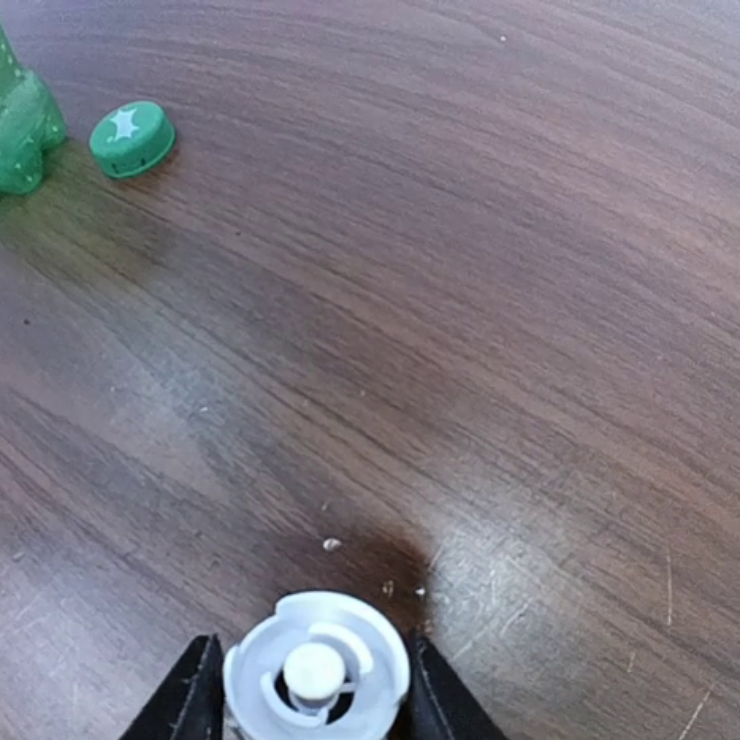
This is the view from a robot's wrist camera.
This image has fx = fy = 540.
(1) If the wrist rolled 180 degrees so the camera is upside down, would the green cap located at (133, 135) show up to the left or right of the white-grey cap located at (316, 680)?
Solution: right
(2) If I nudge the green cap located at (133, 135) horizontally to increase its separation from the gripper, does it move right or left?
Solution: left
(3) A list sorted from nearest to farthest from the camera puts the green cap located at (133, 135) before the white-grey cap located at (316, 680). Is that order wrong or correct?
Solution: wrong
